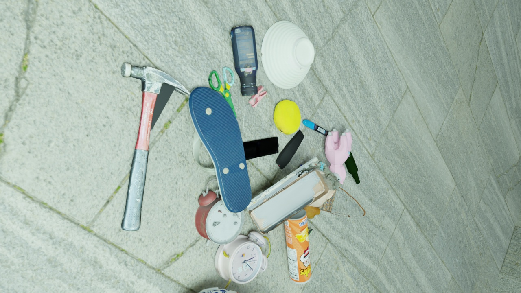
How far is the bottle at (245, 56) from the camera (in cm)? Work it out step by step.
Opposite edges: (242, 25), (250, 95)
Physical size ~ 16.6 cm
Size in the image = sqrt((250 - 242)**2 + (95 - 25)**2) = 70 px
Focal length ~ 370 px
Distance from the camera = focal length * physical size / size in the image = 370 * 16.6 / 70 = 87.7 cm
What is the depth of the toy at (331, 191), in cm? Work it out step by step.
Opposite edges: (314, 161), (314, 216)
Physical size ~ 15.5 cm
Size in the image = 216 - 161 = 55 px
Distance from the camera = focal length * physical size / size in the image = 370 * 15.5 / 55 = 104.3 cm
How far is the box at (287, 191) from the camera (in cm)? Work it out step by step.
Opposite edges: (249, 213), (323, 166)
Physical size ~ 22.0 cm
Size in the image = sqrt((323 - 249)**2 + (213 - 166)**2) = 88 px
Distance from the camera = focal length * physical size / size in the image = 370 * 22.0 / 88 = 92.5 cm
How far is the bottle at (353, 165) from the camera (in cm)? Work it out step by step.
Opposite edges: (349, 153), (360, 182)
Physical size ~ 9.9 cm
Size in the image = sqrt((360 - 349)**2 + (182 - 153)**2) = 31 px
Distance from the camera = focal length * physical size / size in the image = 370 * 9.9 / 31 = 118.2 cm
